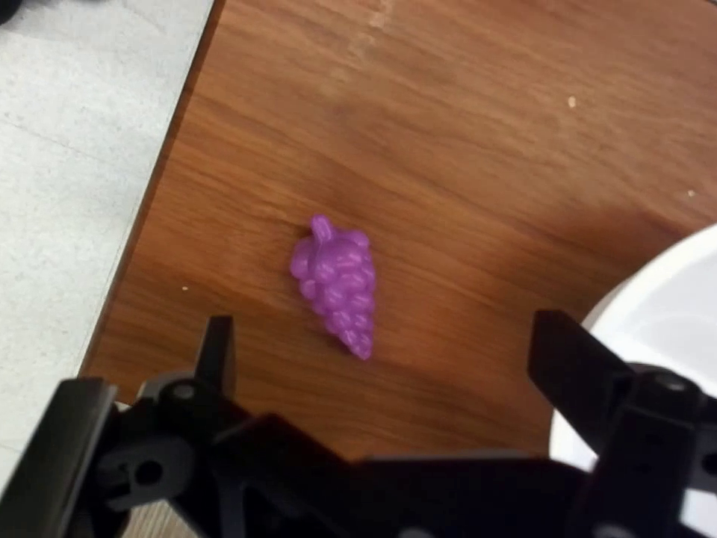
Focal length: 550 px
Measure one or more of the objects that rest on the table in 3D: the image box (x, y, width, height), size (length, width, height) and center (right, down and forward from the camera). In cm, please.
purple toy grape bunch: [291, 214, 85, 146]; [7.8, 3.8, 3.9]; [-1.0, 0.9, 28.6] cm

